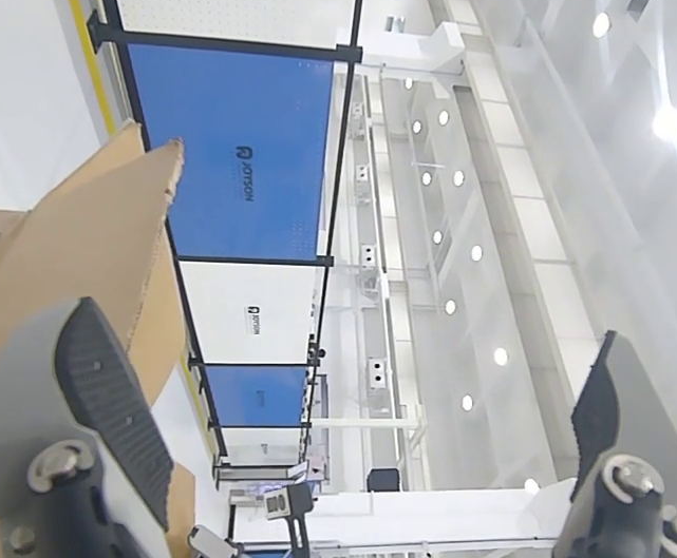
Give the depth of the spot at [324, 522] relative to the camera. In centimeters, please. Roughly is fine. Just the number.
639
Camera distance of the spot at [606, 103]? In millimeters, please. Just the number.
6605
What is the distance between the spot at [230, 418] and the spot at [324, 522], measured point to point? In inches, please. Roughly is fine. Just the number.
88
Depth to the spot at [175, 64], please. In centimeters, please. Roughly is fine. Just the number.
243
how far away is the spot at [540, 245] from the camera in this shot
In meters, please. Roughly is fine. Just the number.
7.16
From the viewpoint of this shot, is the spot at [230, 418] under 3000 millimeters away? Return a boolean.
False
